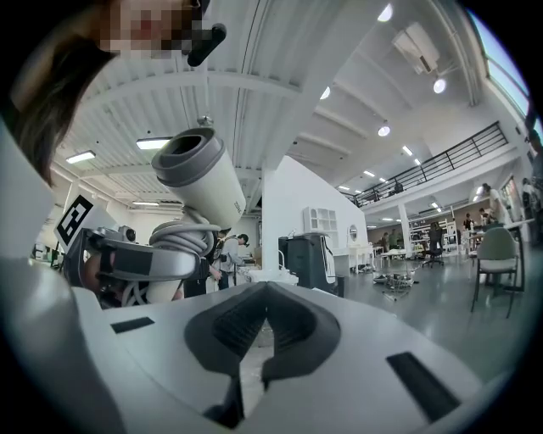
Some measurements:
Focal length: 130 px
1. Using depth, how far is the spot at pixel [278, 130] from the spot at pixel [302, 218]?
222.3 centimeters
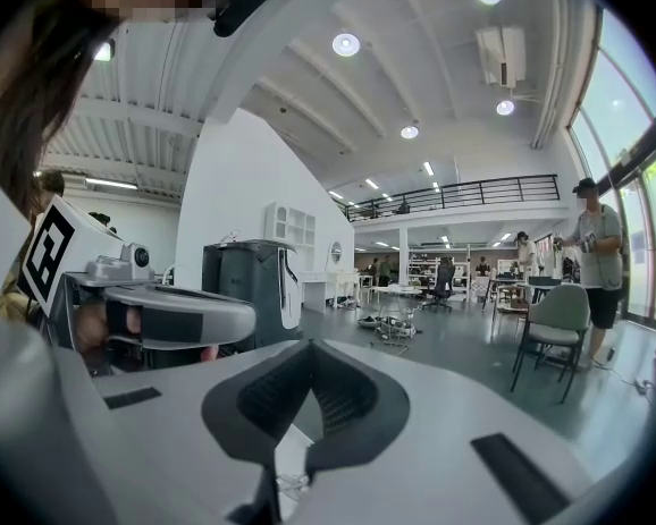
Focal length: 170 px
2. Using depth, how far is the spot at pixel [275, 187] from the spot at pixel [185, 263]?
208.5 centimeters
